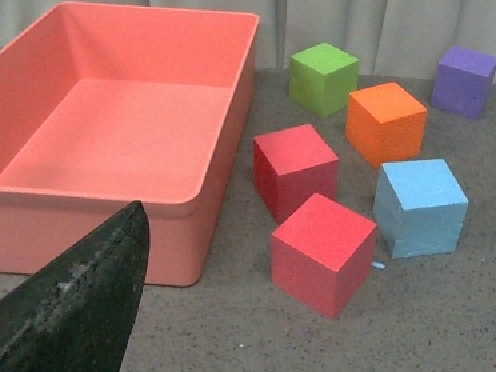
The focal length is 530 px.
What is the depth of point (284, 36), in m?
0.721
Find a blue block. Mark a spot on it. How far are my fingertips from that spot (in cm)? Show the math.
Where the fingertips would meet: pixel (364, 237), depth ≈ 10.2 cm
Blue block: pixel (420, 200), depth ≈ 43.6 cm
Forward = object depth - fingertip depth = 43.6 - 10.2 = 33.4 cm
Right of the fingertips ≈ 7.5 cm
Down from the fingertips ≈ 4.0 cm
Distance = √(forward² + right² + down²) = √(33.4² + 7.5² + 4.0²) = 34.5 cm
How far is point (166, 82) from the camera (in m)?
0.682
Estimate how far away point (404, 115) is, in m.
0.544
